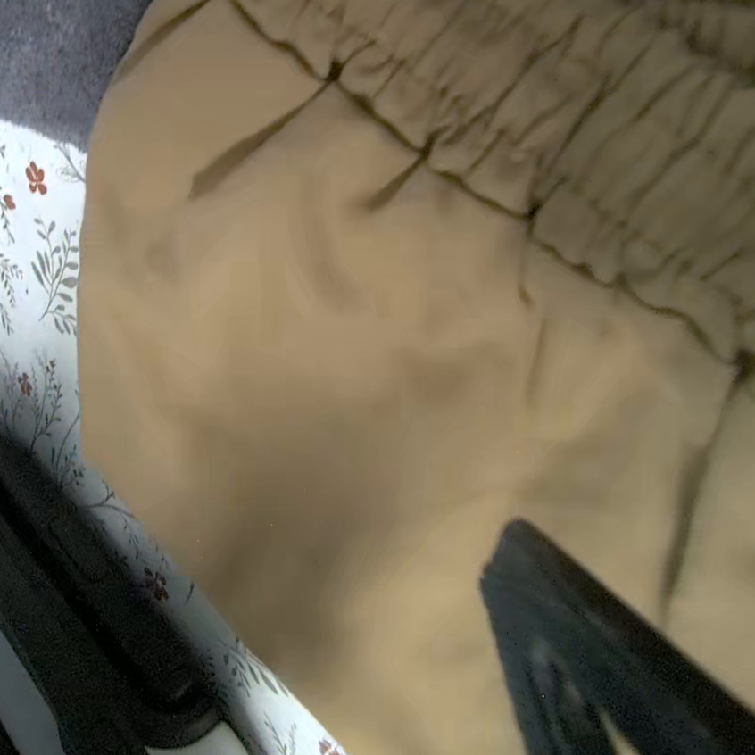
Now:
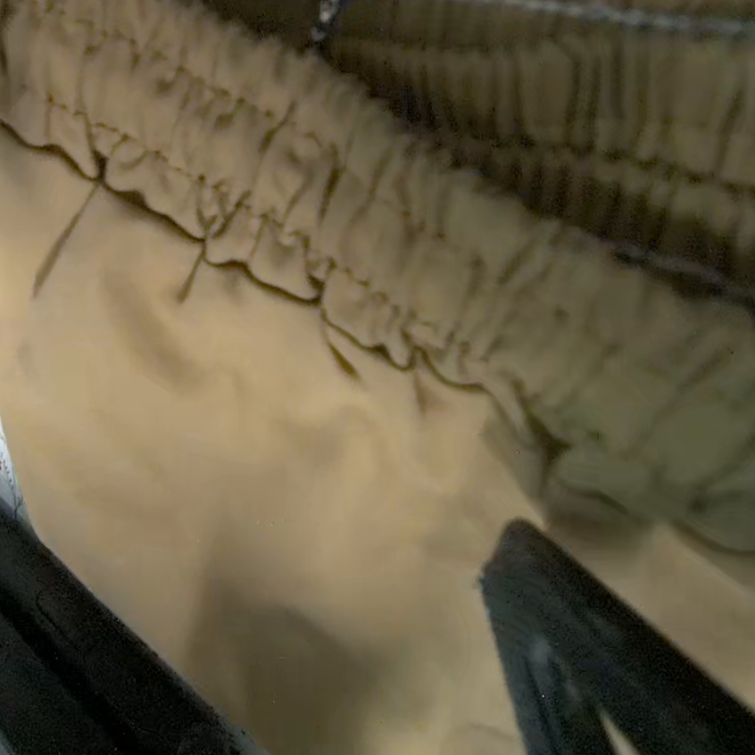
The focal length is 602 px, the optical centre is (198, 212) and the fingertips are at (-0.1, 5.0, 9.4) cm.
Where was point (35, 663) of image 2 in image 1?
[45, 583]
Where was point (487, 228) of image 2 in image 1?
out of view
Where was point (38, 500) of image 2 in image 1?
[106, 412]
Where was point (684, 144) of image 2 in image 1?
out of view
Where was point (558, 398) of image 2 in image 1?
out of view
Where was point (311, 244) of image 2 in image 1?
[544, 161]
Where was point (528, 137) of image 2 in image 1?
out of view
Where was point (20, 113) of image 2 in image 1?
[269, 7]
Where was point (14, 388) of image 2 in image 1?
[126, 290]
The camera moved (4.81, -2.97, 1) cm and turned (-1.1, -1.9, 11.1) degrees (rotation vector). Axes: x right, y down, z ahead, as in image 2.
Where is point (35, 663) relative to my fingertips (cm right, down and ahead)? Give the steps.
Same point in image 1: (45, 583)
Lens distortion: small
Without the rotation = (45, 583) rotated by (1.1, 1.9, -11.1) degrees = (139, 585)
Shift in x = 139 - 35 = 104 px
Pixels from centre = 139 - 198 = -59 px
Depth = (focal length · move right - pixels from centre · move ahead) / shift = (602 · 4.81 - (-59) · 1) / 104 = (2895.62 - (-59)) / 104 = 2954.62 / 104 = 28.4 cm
Right of the camera ≈ -7.7 cm
Down from the camera ≈ 19.9 cm
From the fingertips = (right, down, depth) - fingertips = (-7.7, 19.9, 28.4) - (-0.1, 5.0, 9.4) = (-7.6, 14.9, 19.0) cm
If I closed now, would that point be between the fingertips? no
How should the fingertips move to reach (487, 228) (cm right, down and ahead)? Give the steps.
Same point in image 1: out of view, so can't triangulate
Depth by eye ≈ 7.7 cm
Right of the camera = (x - centre x) · depth / focal length = (487 - 198) · 7.7 / 602 = 3.7 cm
Down from the camera = (y - centre y) · depth / focal length = (228 - 212) · 7.7 / 602 = 0.2 cm
From the fingertips = (right, down, depth) - fingertips = (3.7, 0.2, 7.7) - (-0.1, 5.0, 9.4) = (3.8, -4.8, -1.7) cm
If I closed now, would that point be between the fingertips? no
